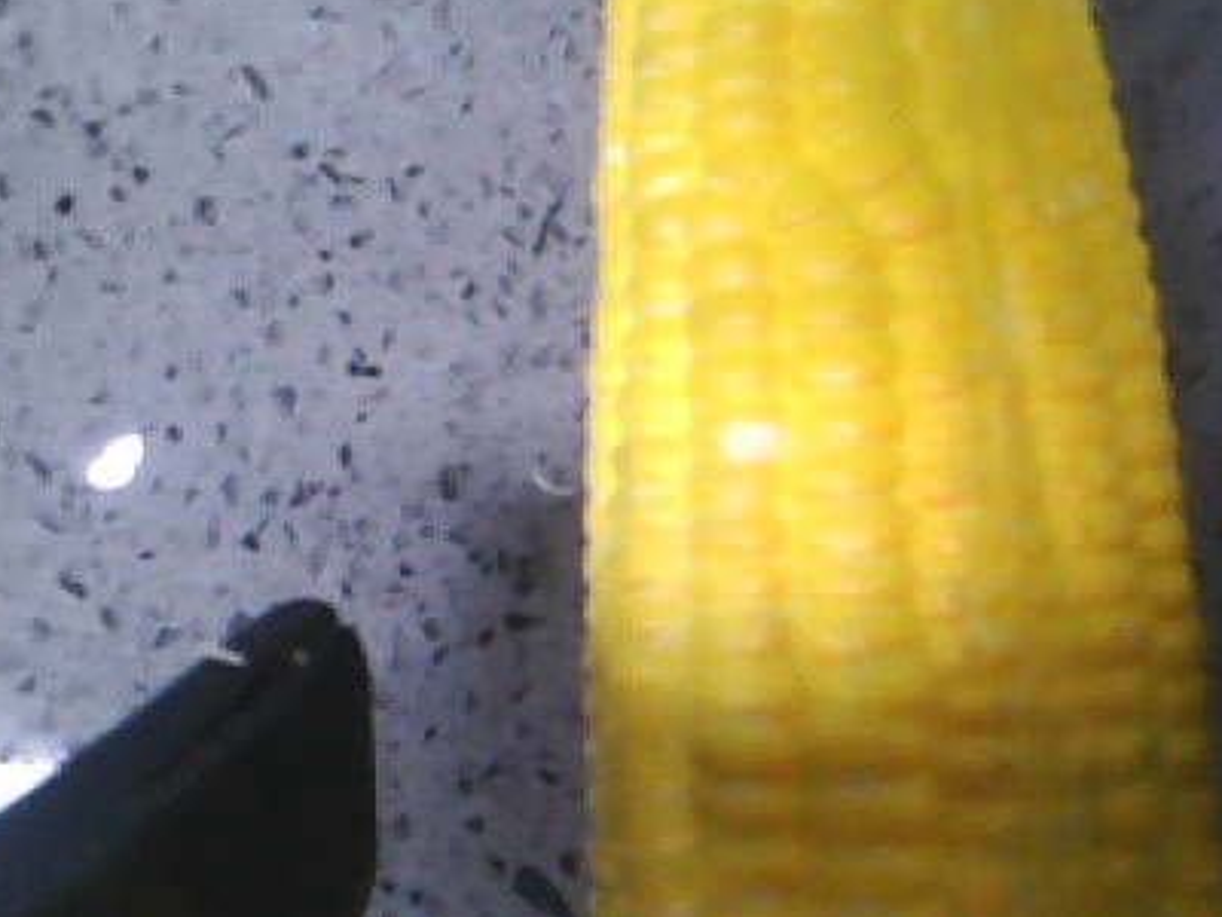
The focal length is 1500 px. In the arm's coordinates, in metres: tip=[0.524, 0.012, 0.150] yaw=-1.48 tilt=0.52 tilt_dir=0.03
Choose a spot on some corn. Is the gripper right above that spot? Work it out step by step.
Corn: at (905, 750)
Spot straight below the gripper: (868, 701)
Error right in the picture: about 0.002 m
Error up in the picture: about -0.001 m
Picture right, in the arm's axes = (cos(yaw), sin(yaw)) = (cos(-1.48), sin(-1.48)) = (0.091, -0.996)
Picture up, in the arm's axes = (-sin(yaw), cos(yaw)) = (0.996, 0.091)
Move = error right * picture right + error up * picture up = 0.002 * (0.091, -0.996) + (-0.001) * (0.996, 0.091) = (-0.001, -0.002) m
New position = tip + move = (0.524, 0.012) + (-0.001, -0.002) = (0.523, 0.010) m
Length of the move = sqrt((-0.001)^2 + (-0.002)^2) = 0.002 m
Lined up (within 0.02 m)? 0.002 < 0.02, so yes
